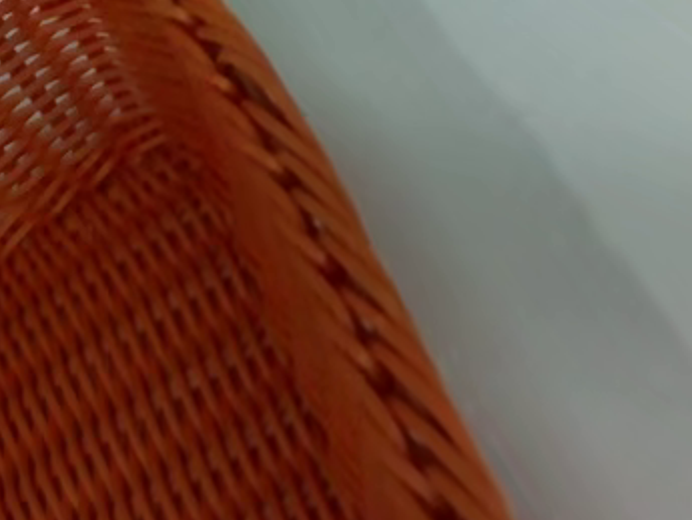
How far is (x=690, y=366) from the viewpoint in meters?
0.265

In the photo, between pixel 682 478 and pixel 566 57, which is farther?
pixel 566 57

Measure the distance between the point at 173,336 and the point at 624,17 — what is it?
141mm

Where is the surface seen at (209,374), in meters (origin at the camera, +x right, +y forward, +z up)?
(-0.035, 0.313, -0.030)

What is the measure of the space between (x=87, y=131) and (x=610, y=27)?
14.9cm

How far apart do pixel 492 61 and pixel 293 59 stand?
0.063m

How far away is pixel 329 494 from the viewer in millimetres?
283

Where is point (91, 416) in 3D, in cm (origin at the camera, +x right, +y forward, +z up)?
(-6.8, 32.4, -4.2)

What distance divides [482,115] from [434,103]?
1.5 cm

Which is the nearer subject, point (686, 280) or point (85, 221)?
point (686, 280)

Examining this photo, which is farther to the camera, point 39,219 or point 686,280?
point 39,219

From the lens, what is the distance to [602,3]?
0.312 metres

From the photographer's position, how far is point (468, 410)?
28.3 cm

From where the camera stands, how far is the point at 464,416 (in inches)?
11.16

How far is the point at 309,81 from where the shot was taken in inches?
13.69

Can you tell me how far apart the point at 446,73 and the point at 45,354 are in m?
0.137

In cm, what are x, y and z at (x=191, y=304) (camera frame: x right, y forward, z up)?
(-4.2, 32.6, -1.2)

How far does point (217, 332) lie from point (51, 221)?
3.03 inches

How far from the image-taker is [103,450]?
0.318 meters

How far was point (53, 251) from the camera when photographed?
35.7 centimetres

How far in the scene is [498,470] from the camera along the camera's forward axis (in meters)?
0.275
